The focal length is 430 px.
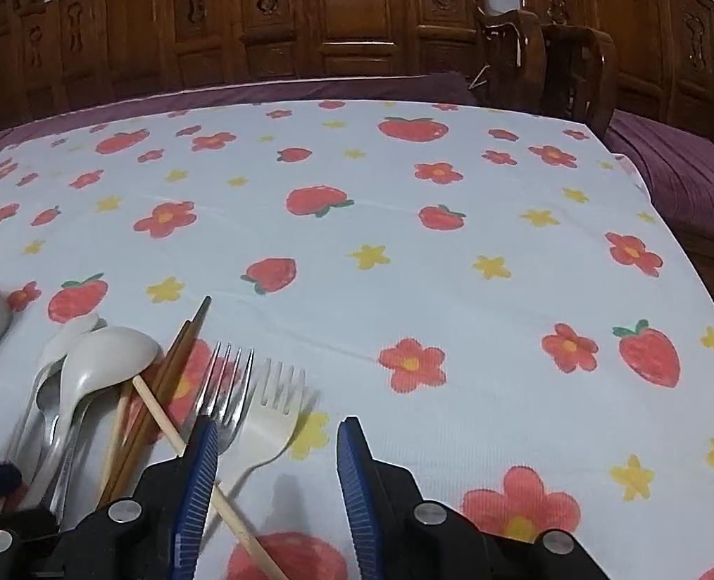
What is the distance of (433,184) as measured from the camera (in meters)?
0.36

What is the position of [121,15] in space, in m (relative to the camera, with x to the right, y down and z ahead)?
(-0.706, -0.927, 1.052)

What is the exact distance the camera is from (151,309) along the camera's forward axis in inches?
9.95

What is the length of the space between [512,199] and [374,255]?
0.480 feet

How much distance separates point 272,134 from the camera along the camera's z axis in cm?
46.6

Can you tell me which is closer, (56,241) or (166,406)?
(166,406)

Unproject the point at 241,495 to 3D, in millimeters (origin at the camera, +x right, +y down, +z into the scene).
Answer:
(-47, 87, 164)

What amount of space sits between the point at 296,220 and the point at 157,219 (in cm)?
12.3

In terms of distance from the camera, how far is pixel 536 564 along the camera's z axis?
0.07 metres

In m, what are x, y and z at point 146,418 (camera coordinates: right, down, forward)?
(-0.101, 0.062, 0.186)

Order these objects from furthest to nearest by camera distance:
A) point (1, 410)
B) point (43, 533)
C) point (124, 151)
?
point (124, 151) > point (1, 410) > point (43, 533)

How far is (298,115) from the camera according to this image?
1.688 ft

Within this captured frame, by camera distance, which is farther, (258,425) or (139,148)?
(139,148)

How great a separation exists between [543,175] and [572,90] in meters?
0.47

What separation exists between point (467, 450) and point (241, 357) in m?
0.12

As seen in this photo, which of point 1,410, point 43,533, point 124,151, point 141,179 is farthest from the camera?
point 124,151

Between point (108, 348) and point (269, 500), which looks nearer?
point (269, 500)

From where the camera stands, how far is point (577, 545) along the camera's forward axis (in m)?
0.07

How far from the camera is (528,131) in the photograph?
478 millimetres

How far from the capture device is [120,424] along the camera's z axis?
0.607 ft

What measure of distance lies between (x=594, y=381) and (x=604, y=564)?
99 mm

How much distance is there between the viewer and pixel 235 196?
1.167 feet

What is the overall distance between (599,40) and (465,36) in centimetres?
56.3
